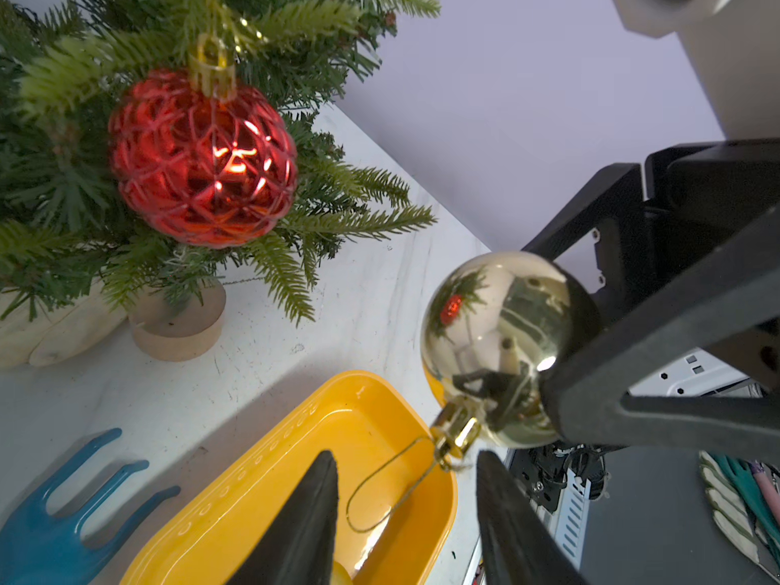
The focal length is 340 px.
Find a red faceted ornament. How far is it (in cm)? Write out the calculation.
Position in the image: (203, 159)
Opposite edges: (134, 210), (270, 105)
Size in the image = sqrt((270 - 134)**2 + (210 - 105)**2) = 172 px
Actual size ~ 5.1 cm
Depth = focal length * actual size / size in the image = 340 * 5.1 / 172 = 10.1 cm
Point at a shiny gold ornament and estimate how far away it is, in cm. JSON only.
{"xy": [495, 345], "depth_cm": 9.4}
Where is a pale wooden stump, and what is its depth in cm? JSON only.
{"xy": [179, 323], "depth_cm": 30.7}
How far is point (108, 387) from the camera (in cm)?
29.8
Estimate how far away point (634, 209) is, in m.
0.134
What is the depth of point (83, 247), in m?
0.157
